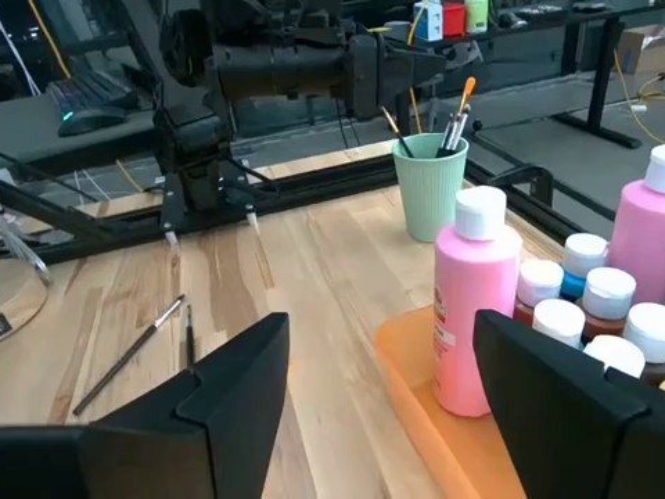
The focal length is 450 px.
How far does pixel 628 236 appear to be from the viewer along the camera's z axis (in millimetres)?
286

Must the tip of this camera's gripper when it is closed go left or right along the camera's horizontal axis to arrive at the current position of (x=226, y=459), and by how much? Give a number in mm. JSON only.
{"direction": "left", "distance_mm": 30}

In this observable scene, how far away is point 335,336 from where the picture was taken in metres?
0.41

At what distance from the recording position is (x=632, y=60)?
380.5 cm

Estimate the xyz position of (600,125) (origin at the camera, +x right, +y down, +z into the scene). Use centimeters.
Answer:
(179.3, -83.0, 292.2)

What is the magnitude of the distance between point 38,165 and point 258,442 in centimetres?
90.9

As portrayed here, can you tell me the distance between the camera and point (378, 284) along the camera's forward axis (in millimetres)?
462

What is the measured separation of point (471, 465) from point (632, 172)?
2.70 metres

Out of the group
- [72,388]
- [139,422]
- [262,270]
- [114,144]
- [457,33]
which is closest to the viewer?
[139,422]

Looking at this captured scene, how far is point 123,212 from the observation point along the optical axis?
2.124 ft

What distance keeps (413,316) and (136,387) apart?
9.54 inches

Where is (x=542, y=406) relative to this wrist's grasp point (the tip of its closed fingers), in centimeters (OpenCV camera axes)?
(2.2, 0.8, -3.4)

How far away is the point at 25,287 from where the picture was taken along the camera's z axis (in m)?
0.49

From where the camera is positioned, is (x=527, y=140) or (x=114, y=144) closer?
(x=114, y=144)

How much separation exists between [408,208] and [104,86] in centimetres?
91.9

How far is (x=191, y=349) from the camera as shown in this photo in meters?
0.41

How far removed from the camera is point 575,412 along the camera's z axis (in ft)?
0.22

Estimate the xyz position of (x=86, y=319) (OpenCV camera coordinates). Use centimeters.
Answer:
(-25.6, 7.3, 47.4)

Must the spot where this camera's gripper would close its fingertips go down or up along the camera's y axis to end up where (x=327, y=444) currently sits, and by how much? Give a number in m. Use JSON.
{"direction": "down", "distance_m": 0.117}

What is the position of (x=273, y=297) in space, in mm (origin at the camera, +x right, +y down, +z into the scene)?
(-60, 49, 466)

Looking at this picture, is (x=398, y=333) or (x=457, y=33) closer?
(x=398, y=333)

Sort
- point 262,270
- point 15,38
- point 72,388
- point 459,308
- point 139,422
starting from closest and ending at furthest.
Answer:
point 139,422, point 459,308, point 72,388, point 262,270, point 15,38

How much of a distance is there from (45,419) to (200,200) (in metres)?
0.31

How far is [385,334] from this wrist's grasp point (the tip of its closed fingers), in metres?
0.21

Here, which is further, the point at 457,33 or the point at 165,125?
the point at 457,33

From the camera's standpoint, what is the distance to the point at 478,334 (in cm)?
10.2

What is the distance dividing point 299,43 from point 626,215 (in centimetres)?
28.9
